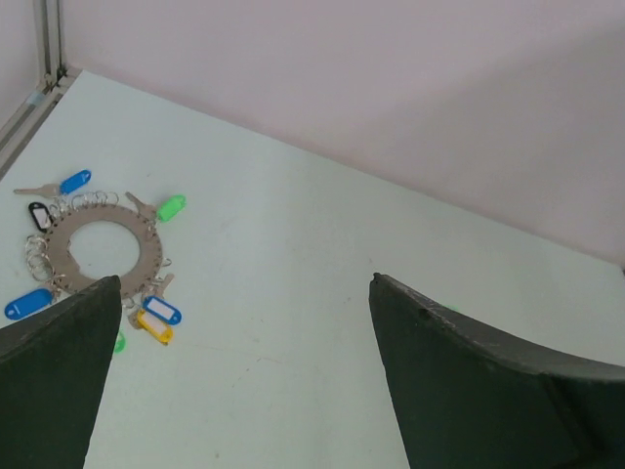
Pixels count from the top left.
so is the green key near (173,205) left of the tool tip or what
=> yes
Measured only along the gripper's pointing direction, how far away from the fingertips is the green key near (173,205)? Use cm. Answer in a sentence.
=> The forward distance from the fingertips along the tool axis to the green key near (173,205) is 31.3 cm.
